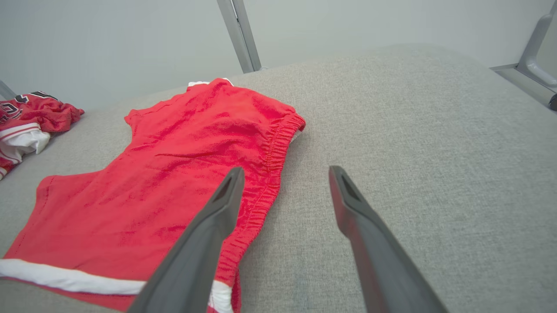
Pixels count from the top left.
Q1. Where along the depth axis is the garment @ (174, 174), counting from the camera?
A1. Maybe 21.9 cm.

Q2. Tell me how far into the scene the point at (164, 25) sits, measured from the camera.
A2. Estimated at 63.3 cm.

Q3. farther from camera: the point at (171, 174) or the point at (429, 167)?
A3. The point at (171, 174), it's more distant.

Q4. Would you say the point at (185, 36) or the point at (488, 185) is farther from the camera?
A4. That's the point at (185, 36).

